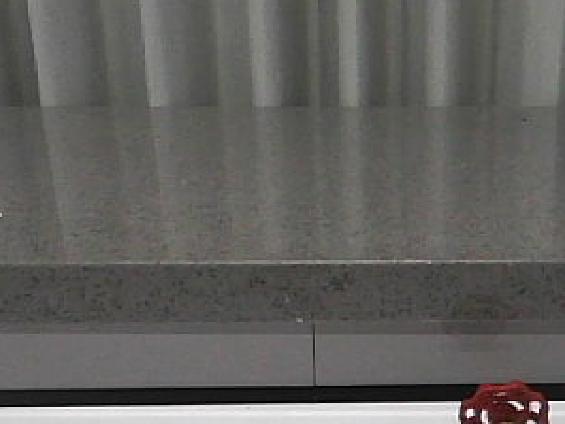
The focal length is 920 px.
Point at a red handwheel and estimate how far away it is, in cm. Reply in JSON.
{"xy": [496, 406], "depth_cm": 51.5}
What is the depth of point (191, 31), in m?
1.087
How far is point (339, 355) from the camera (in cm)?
59.4
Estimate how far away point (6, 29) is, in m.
1.106
